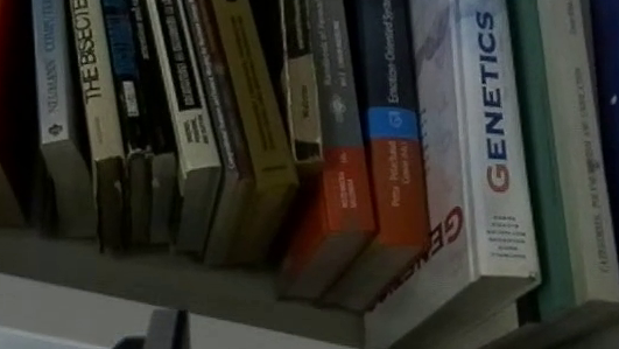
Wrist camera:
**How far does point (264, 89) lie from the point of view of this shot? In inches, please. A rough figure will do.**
About 22 in.

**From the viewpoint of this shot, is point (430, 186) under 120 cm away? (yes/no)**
Yes.

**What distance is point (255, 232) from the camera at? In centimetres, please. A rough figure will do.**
About 59 cm.

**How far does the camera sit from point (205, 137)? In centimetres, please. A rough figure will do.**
About 52 cm.

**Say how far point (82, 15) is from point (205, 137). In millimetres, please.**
About 123 mm.

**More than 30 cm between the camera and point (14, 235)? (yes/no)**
Yes.

